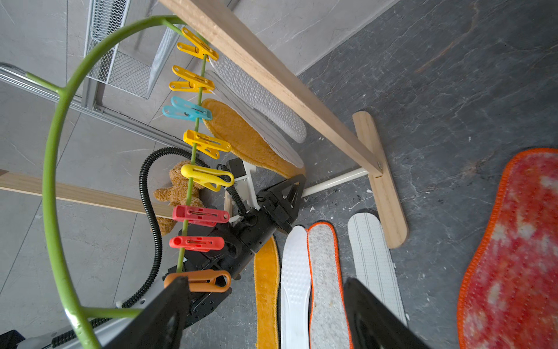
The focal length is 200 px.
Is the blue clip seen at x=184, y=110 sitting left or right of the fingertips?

Left, that's it.

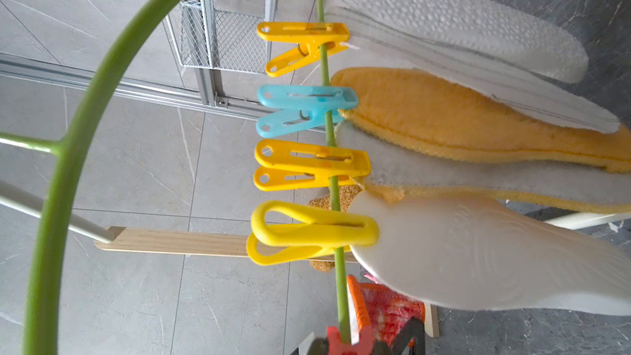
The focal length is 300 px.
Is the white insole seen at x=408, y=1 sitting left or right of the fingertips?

Right, that's it.

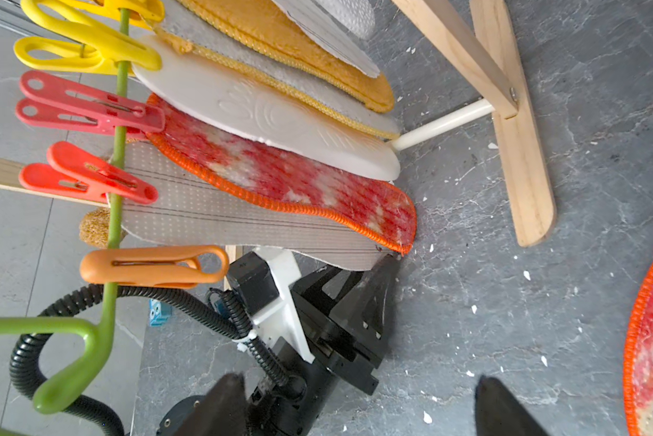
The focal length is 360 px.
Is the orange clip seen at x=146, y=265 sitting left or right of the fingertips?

Left, that's it.

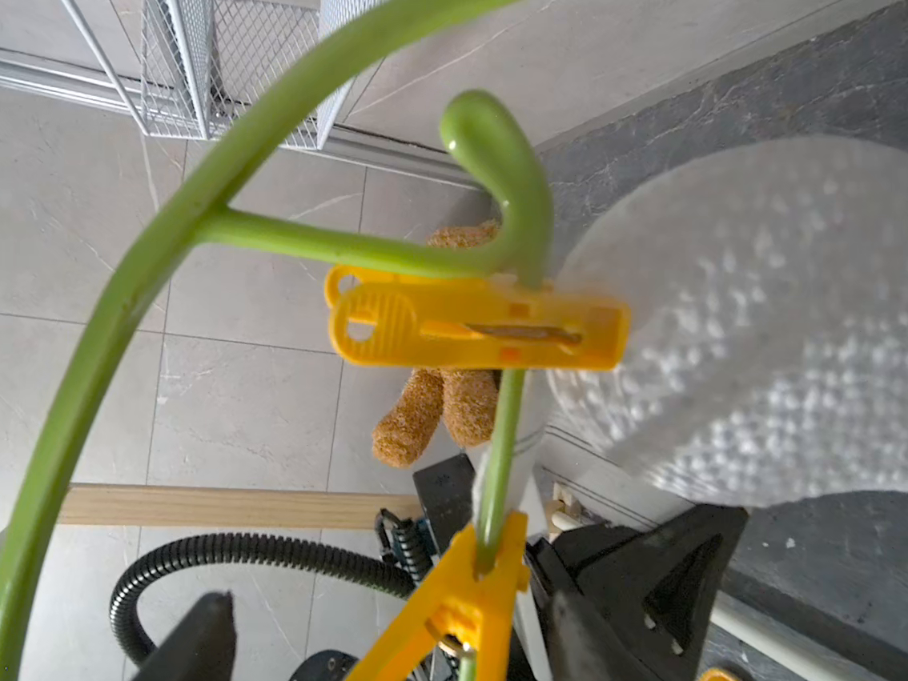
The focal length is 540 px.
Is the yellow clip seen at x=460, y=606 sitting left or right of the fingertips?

Right, that's it.

